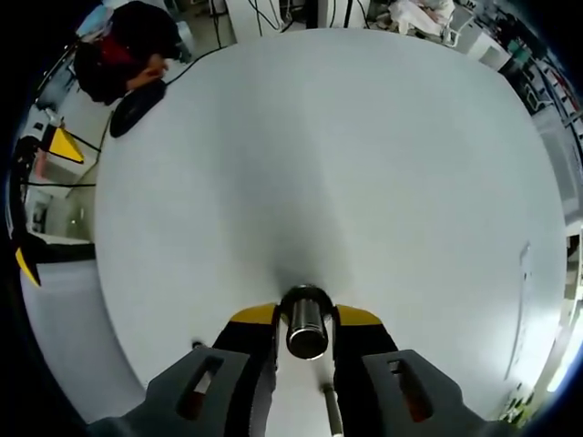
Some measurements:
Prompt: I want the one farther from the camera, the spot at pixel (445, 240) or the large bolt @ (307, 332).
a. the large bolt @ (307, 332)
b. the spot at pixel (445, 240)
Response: b

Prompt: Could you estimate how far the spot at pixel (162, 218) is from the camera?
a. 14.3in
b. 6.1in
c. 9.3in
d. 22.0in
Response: b

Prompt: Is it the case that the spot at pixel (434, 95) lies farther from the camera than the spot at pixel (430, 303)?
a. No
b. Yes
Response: b

